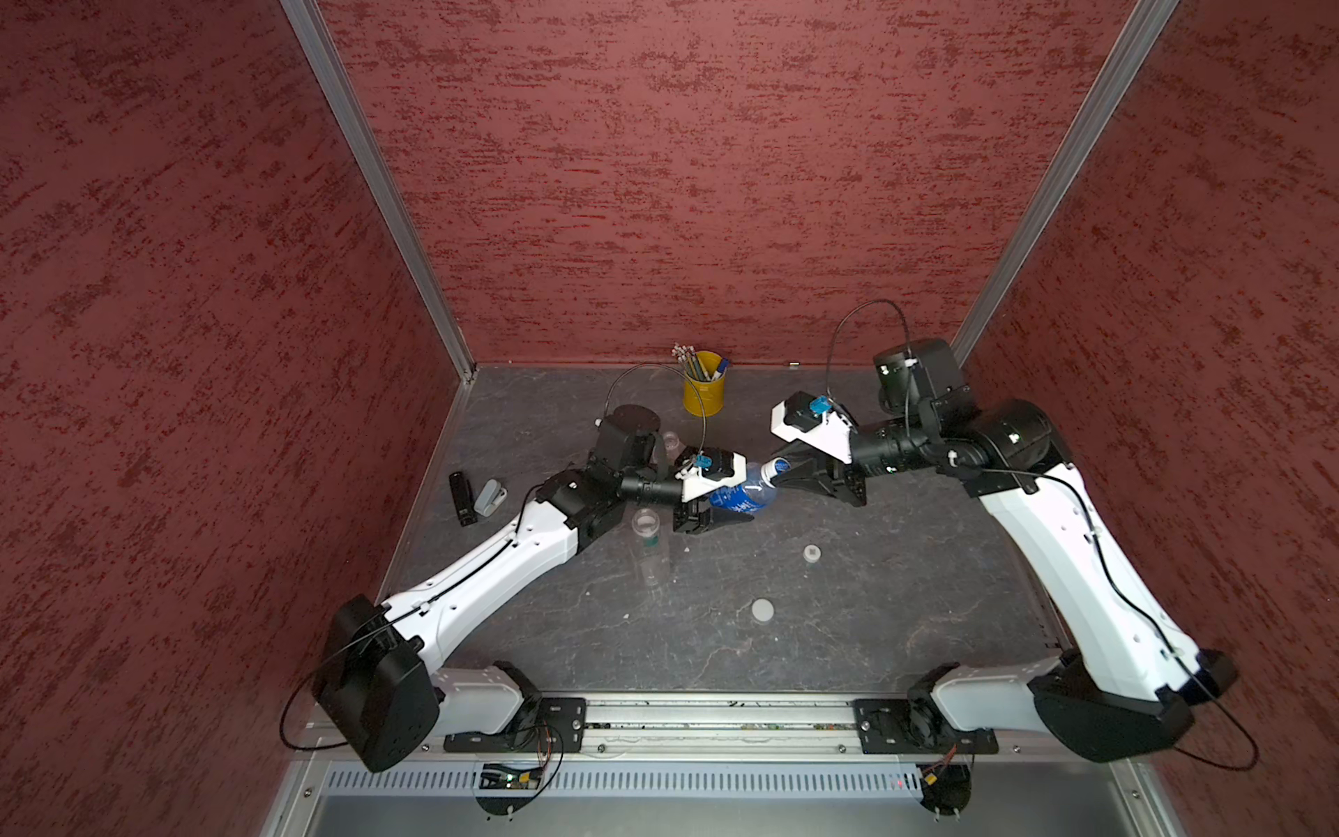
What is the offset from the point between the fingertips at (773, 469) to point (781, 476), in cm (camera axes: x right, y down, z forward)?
0.4, 0.4, -2.9
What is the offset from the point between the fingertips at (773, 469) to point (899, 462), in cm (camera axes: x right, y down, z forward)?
11.2, -1.9, -10.0
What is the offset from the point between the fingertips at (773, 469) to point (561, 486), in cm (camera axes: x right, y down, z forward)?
-24.7, 1.3, -5.1
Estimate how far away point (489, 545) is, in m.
0.49
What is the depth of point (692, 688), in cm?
79.2
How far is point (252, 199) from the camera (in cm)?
64.7
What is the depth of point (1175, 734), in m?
0.36
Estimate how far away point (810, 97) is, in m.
0.80
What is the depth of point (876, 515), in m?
0.99
